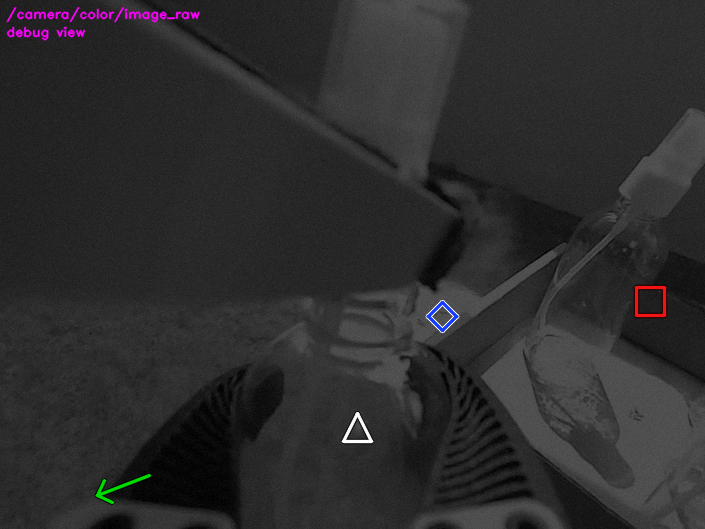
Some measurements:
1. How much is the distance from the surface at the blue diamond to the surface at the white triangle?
About 211 mm.
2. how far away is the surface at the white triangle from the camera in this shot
About 100 mm.
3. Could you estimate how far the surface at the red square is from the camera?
About 289 mm.
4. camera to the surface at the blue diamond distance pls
About 306 mm.
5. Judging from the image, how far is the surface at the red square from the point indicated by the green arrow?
About 294 mm.
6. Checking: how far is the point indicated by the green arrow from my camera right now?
About 194 mm.
